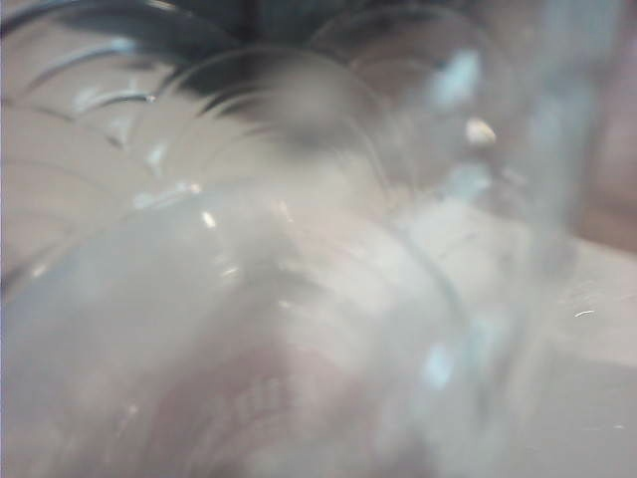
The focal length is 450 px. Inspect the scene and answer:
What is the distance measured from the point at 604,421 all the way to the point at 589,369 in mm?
29

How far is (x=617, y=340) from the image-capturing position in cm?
26.5

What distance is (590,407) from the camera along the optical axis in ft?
0.767

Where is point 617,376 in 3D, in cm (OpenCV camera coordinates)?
(16.0, 7.6, 24.8)

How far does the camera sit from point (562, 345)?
260mm

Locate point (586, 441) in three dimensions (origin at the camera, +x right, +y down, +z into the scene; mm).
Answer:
(128, 99, 221)

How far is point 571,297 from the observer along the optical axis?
0.286 m

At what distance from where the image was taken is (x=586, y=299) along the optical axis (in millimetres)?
285

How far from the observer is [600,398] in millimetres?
238

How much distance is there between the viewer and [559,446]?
0.717ft

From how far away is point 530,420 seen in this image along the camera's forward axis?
227mm

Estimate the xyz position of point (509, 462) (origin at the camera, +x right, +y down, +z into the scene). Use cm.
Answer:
(8.6, 10.5, 21.2)

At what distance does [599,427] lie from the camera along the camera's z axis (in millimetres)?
226
